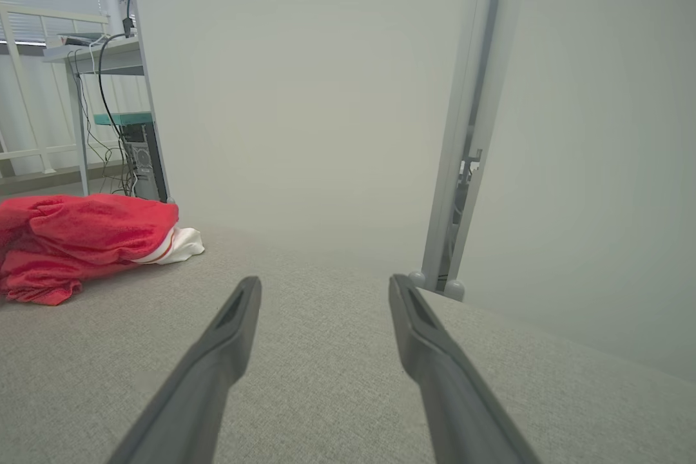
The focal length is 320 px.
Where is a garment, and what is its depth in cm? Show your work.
Location: (41, 243)
Edges: (58, 195), (80, 290)
Size in the image = √((80 - 58)² + (290 - 195)²) = 98 px
Physical size ≈ 10.3 cm
Depth = focal length · physical size / size in the image = 320 · 10.3 / 98 = 33.6 cm
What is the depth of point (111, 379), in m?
0.244
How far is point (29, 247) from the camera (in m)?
0.334
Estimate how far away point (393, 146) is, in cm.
63.1
